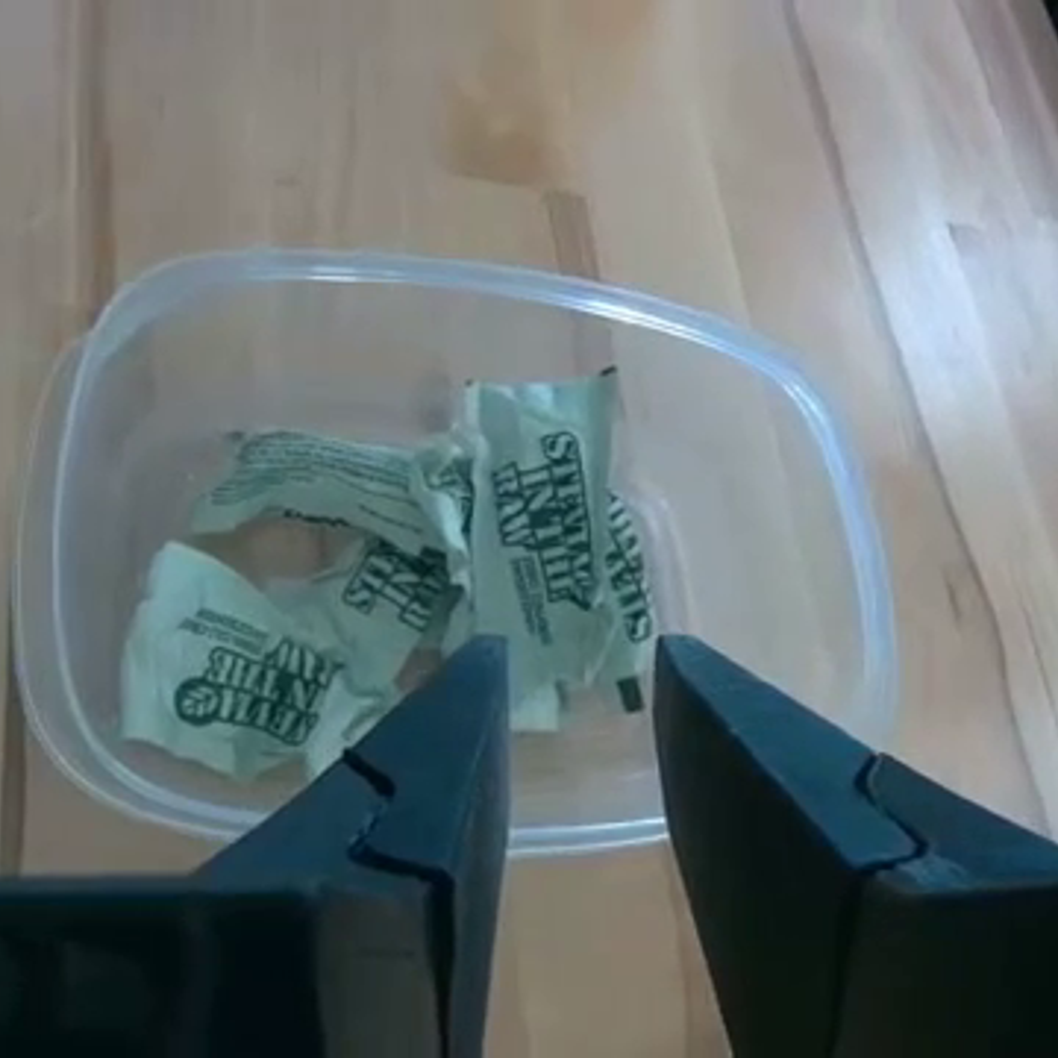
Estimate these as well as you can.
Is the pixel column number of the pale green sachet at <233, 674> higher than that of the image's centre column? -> no
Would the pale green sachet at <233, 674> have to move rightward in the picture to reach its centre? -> yes
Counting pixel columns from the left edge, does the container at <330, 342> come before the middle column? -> yes
